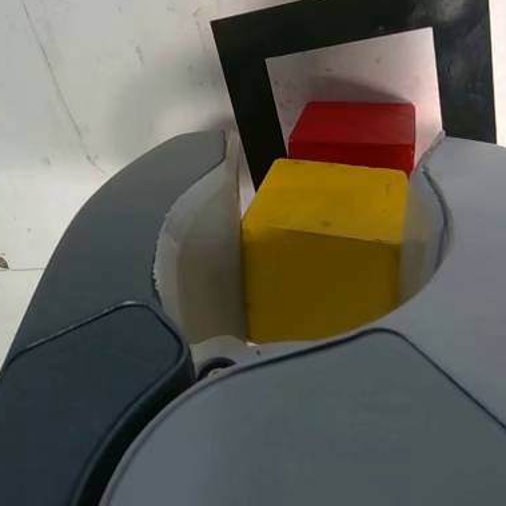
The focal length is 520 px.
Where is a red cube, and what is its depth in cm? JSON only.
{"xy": [351, 132], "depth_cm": 17.3}
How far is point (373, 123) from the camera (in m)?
0.18
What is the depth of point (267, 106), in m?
0.21
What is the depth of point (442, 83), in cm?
18.7
